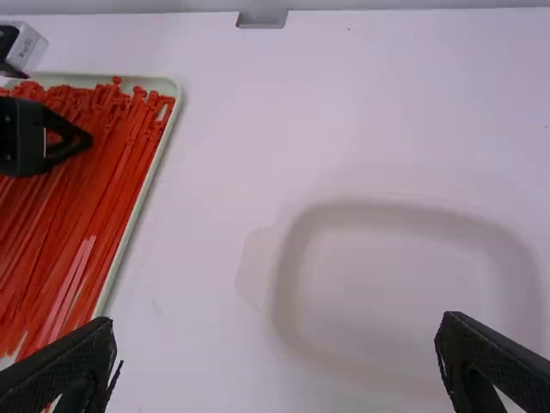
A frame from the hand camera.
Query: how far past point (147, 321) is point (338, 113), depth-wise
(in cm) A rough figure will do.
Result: 5 cm
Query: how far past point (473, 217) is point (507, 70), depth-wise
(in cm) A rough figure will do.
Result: 9 cm
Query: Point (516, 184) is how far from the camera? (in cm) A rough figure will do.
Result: 29 cm
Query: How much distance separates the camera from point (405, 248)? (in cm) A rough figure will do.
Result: 28 cm
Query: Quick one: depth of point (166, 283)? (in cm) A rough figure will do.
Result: 31 cm
